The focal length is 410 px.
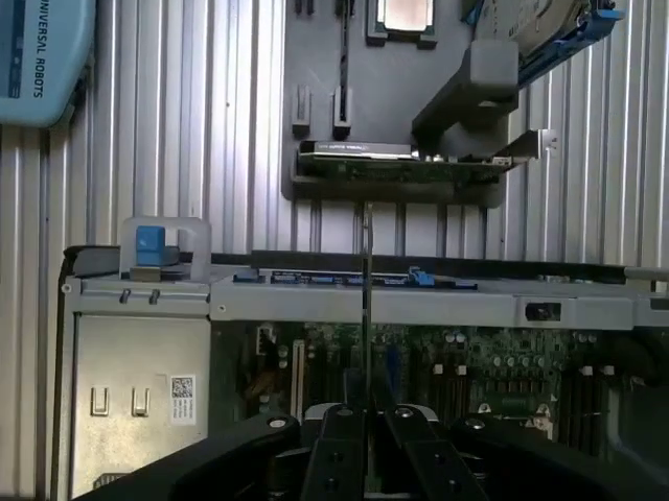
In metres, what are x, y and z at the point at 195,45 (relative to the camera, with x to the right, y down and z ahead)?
(-0.124, -0.190, 0.368)

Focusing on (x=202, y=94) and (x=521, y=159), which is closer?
(x=521, y=159)

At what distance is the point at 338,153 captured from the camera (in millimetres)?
300

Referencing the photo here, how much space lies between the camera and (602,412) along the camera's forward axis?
37.9cm

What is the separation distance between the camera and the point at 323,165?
31.5 centimetres

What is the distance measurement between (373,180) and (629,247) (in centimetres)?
26.9

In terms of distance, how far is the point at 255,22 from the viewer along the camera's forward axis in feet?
1.222

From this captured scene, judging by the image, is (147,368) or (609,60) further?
(609,60)

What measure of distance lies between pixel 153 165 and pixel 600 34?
1.132 ft

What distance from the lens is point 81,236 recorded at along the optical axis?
0.362 metres

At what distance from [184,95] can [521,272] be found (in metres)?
0.344

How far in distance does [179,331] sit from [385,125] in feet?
0.852

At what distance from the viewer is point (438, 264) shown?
37.0 cm

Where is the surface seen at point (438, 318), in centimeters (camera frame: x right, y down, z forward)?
(5.4, 3.3, 21.3)

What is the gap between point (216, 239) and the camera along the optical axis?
0.373 meters

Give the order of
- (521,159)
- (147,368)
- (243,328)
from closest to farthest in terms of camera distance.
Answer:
(147,368) → (521,159) → (243,328)

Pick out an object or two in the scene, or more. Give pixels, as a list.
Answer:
- ram (368, 304)

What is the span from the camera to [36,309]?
36.0 centimetres
